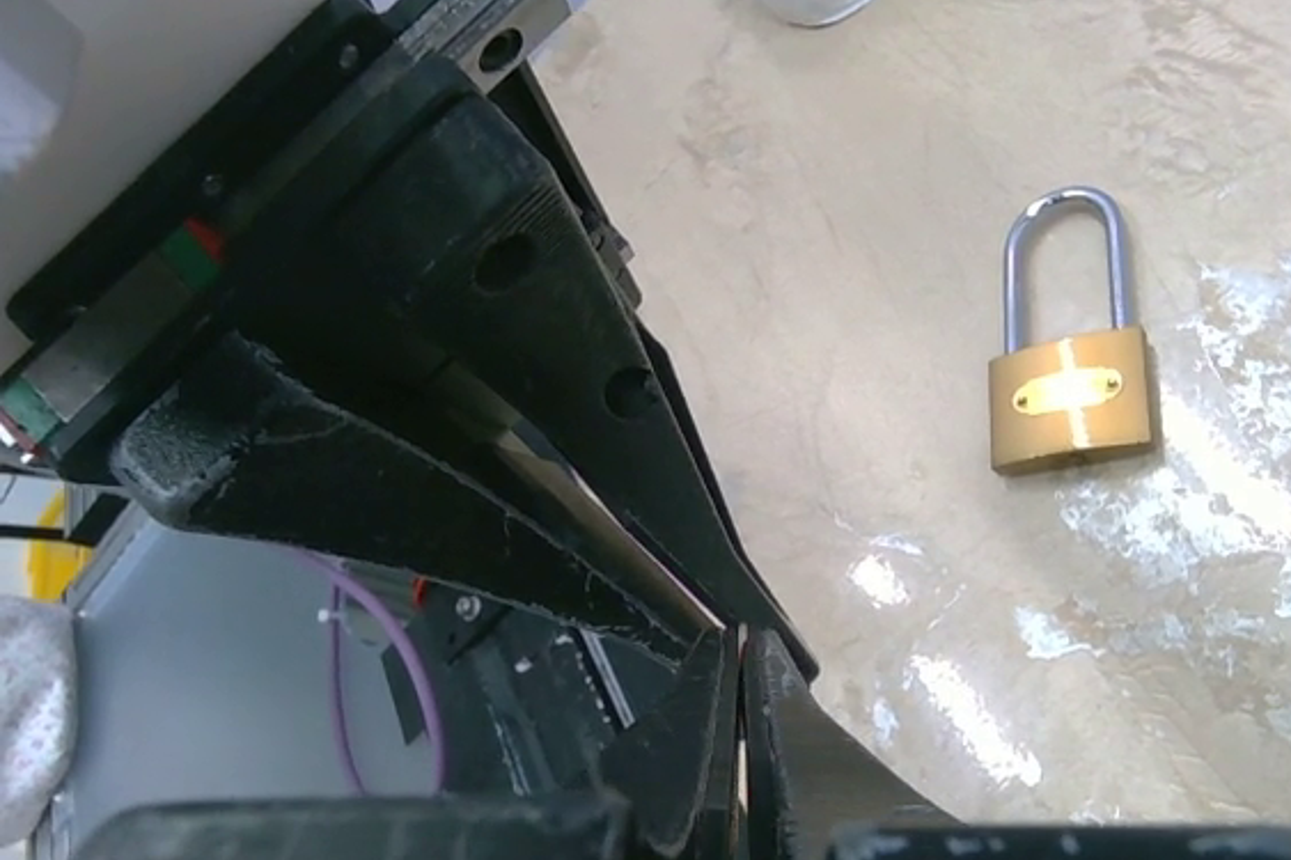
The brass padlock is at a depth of 13 inches.
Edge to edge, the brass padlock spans 2 inches.
